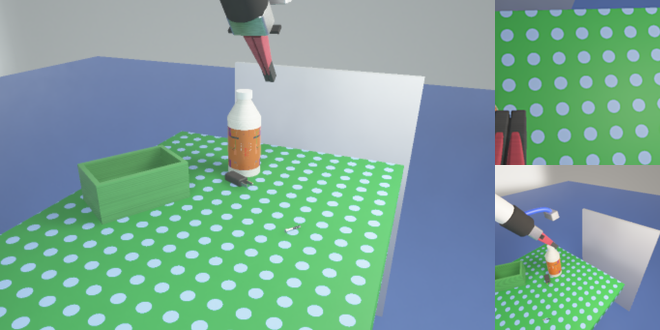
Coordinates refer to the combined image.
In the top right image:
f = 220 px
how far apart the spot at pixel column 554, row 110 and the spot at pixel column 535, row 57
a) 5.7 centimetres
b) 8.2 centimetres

b

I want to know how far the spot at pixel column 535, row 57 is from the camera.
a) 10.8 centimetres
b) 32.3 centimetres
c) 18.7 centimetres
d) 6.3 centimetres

b

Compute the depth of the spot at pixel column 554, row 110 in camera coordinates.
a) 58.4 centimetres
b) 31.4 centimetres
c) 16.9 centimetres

b

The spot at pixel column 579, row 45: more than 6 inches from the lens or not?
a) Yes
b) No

a

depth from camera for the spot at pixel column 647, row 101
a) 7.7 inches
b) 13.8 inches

b

